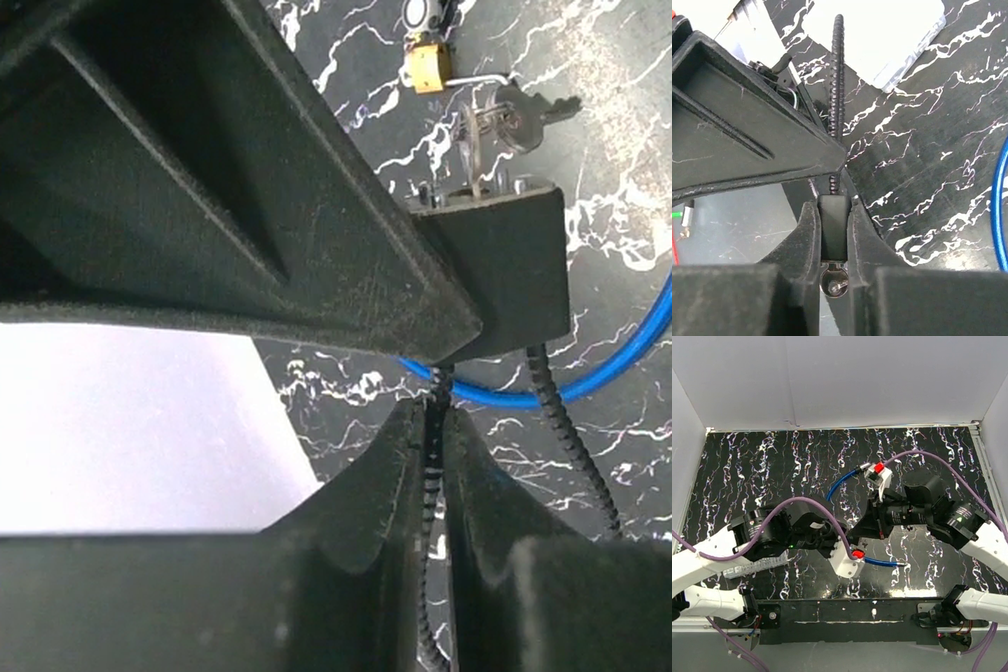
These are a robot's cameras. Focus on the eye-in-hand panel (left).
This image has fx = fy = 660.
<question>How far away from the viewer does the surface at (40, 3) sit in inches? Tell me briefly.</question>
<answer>Depth: 3 inches.</answer>
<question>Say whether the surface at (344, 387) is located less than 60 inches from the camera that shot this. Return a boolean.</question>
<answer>True</answer>
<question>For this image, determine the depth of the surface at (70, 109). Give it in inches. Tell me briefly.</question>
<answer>Roughly 4 inches.</answer>
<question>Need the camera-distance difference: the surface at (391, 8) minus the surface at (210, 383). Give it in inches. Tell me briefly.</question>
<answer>Estimated -12 inches.</answer>
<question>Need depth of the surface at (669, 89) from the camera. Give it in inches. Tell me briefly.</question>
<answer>Depth: 13 inches.</answer>
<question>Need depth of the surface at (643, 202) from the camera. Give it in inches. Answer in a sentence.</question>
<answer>It's about 14 inches away.</answer>
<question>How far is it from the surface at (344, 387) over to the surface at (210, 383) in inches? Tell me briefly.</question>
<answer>7 inches</answer>
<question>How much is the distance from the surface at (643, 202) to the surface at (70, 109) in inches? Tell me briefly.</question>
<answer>Just about 13 inches.</answer>
